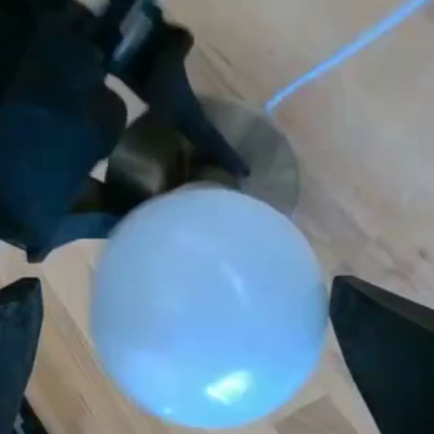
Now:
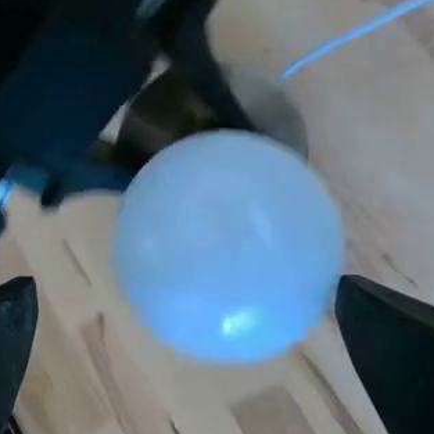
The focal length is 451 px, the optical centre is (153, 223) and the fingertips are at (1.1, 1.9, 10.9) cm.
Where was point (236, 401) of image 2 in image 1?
[281, 417]
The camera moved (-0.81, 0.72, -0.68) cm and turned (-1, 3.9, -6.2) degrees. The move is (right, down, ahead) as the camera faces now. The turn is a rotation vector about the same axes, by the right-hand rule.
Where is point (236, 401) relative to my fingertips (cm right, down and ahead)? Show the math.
In image 1: (281, 417)
Lens distortion: small
Corrected for the turn = (281, 417) rotated by (1, -3.9, 6.2) degrees = (227, 416)
Shift in y = 416 - 401 = 15 px
Pixels from centre = 416 - 223 = 193 px
Depth = (focal length * move down - pixels from centre * move ahead) / shift = (451 * 0.72 - 193 * (-0.68)) / 15 = (324.72 - (-131.24)) / 15 = 455.96 / 15 = 30.4 cm
Right of the camera = (x - centre x) * depth / focal length = (236 - 153) * 30.4 / 451 = 5.6 cm
Down from the camera = (y - centre y) * depth / focal length = (401 - 223) * 30.4 / 451 = 12.0 cm
Offset = (right, down, depth) - fingertips = (5.6, 12.0, 30.4) - (1.1, 1.9, 10.9) = (4.5, 10.1, 19.5) cm
Would the fingertips close on that exact spot? no
